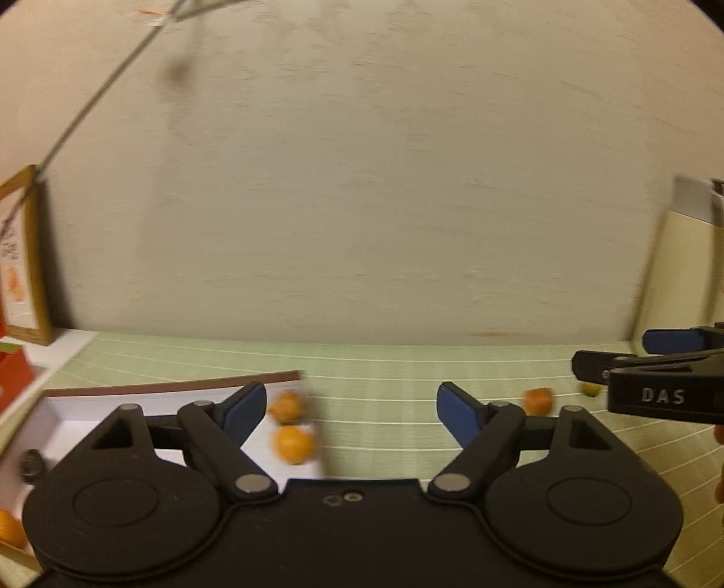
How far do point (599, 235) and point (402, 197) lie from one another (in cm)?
28.6

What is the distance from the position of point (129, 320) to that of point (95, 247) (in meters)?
0.147

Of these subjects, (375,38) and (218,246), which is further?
(218,246)

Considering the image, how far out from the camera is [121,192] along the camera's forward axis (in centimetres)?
41.6

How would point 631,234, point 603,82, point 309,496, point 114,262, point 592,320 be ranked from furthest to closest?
1. point 114,262
2. point 592,320
3. point 631,234
4. point 603,82
5. point 309,496

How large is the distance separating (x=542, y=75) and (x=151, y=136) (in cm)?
54.2

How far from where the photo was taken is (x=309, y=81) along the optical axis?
343 millimetres

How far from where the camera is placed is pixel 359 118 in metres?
0.358

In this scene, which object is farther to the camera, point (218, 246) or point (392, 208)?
point (218, 246)

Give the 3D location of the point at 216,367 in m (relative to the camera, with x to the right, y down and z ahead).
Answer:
(-0.176, 0.077, 0.396)

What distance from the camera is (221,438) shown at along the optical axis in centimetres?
7.7

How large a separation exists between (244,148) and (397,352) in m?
0.329

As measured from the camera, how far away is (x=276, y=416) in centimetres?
29.3

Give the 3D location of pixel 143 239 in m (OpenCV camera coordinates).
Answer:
(-0.331, -0.105, 0.443)

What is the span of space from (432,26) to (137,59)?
431 mm

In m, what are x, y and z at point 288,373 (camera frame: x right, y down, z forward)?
(-0.065, 0.064, 0.317)

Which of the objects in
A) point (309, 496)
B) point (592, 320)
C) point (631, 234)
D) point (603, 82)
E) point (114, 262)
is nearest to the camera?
point (309, 496)

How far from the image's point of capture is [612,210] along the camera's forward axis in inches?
14.03

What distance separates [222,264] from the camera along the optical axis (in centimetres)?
44.8

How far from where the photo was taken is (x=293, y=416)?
0.294 meters

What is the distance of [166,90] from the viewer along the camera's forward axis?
0.351m

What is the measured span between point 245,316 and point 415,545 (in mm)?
464

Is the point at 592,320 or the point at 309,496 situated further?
the point at 592,320
